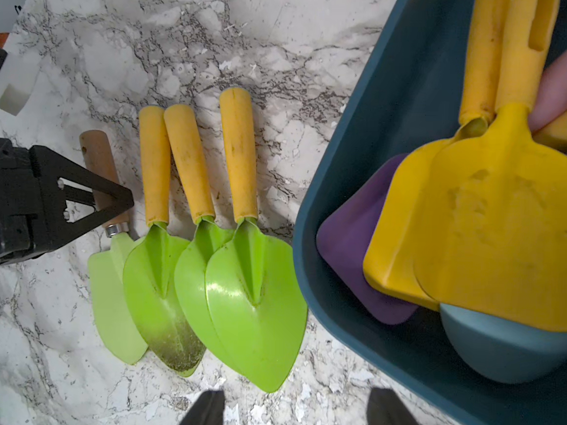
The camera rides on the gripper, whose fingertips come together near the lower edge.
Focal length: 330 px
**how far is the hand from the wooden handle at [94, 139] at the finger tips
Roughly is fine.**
approx. 28 cm

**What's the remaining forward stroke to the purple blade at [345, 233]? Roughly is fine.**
approx. 11 cm

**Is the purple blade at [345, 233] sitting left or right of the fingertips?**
right

